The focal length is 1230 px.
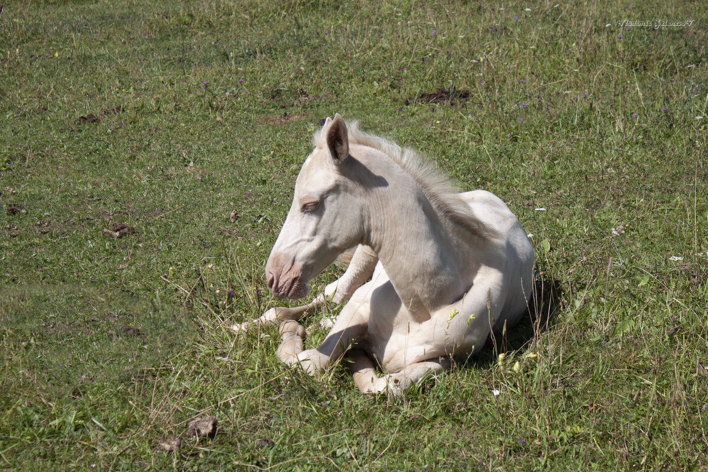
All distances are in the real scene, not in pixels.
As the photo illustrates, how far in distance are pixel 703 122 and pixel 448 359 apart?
299 inches

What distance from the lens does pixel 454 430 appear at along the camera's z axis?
6117mm

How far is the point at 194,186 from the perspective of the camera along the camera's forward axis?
499 inches

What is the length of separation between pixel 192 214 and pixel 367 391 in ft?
17.5

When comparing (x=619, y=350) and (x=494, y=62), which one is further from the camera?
(x=494, y=62)

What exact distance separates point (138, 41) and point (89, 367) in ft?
44.2

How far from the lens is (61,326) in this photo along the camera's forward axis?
24.6ft

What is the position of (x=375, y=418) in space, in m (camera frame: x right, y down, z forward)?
(0.11, 0.91, 6.14)

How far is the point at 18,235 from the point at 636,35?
9.38m

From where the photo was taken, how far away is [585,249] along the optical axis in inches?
373

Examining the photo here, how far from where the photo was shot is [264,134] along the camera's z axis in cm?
1484

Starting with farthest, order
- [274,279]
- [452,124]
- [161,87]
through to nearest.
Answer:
1. [161,87]
2. [452,124]
3. [274,279]

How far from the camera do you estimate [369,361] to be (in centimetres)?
729

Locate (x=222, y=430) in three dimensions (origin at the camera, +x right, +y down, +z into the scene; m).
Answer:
(-0.65, 0.95, 6.02)

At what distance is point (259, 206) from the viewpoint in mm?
11695

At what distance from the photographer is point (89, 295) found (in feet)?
28.1

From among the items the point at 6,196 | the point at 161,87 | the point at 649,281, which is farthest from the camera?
the point at 161,87

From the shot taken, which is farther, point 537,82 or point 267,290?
point 537,82

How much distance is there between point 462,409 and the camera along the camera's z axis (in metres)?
6.31

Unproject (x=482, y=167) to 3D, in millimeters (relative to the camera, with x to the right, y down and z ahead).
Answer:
(1324, -703, 12687)

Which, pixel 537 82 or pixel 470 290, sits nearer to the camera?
pixel 470 290

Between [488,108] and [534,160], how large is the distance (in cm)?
220

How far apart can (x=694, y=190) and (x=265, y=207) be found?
396cm
